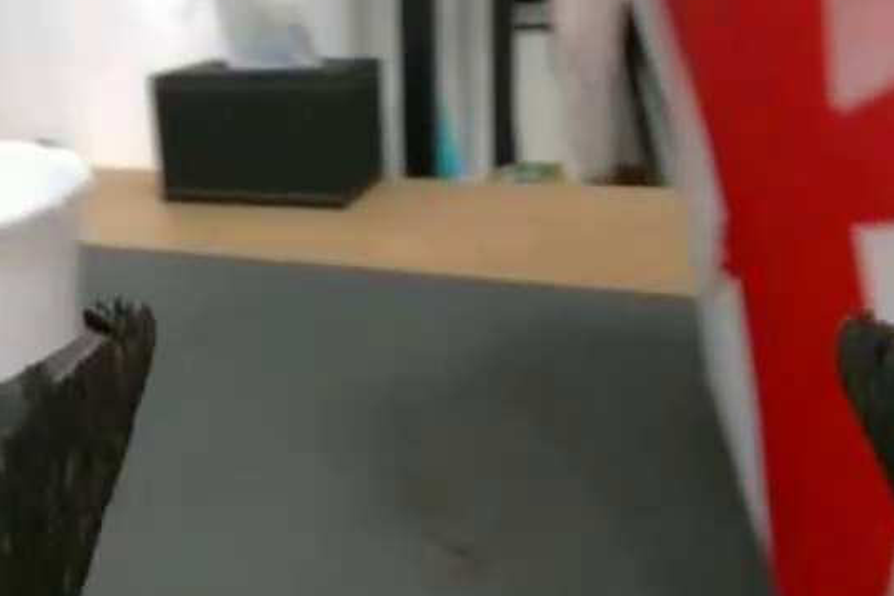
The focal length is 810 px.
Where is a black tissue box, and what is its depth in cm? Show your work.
Location: (247, 135)
Endpoints: (158, 136), (379, 131)
Span in the image = √((379 - 158)² + (136 - 131)²) = 221 px
Real span ≈ 21.8 cm
Depth = focal length · real span / span in the image = 810 · 21.8 / 221 = 79.9 cm
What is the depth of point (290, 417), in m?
0.43
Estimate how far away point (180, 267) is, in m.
0.64
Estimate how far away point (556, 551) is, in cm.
33.0
